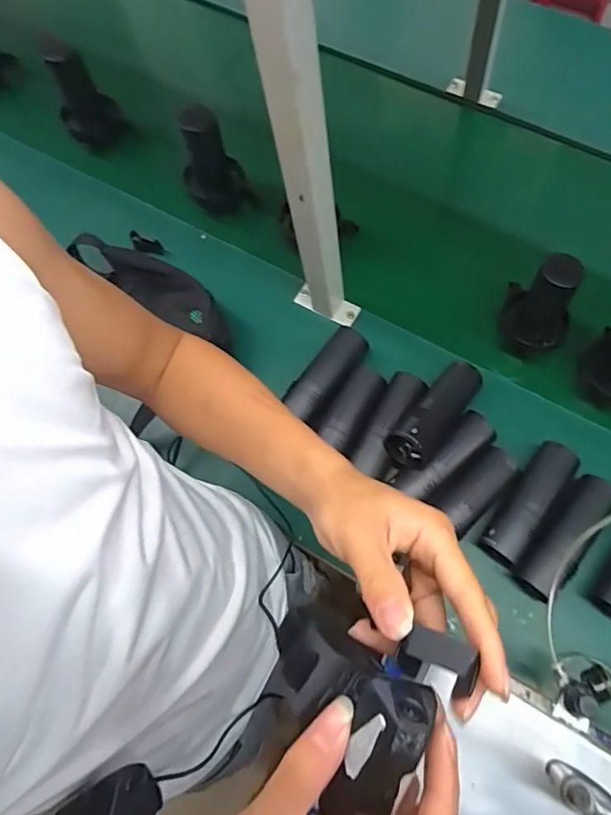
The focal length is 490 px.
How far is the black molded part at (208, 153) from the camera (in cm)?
75.6
